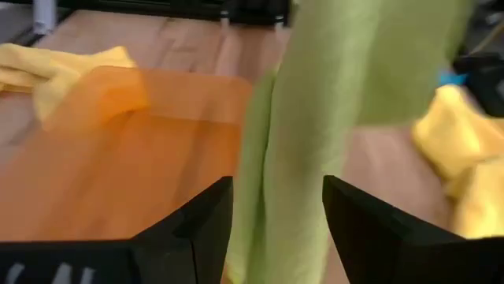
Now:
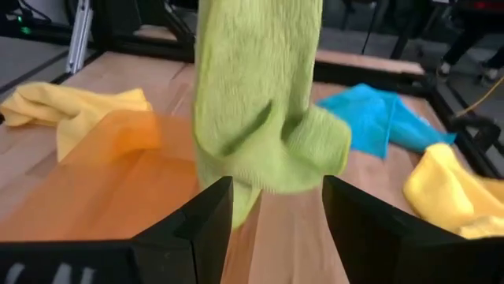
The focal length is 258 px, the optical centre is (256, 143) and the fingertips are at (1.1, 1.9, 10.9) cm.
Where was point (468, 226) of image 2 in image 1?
[481, 163]
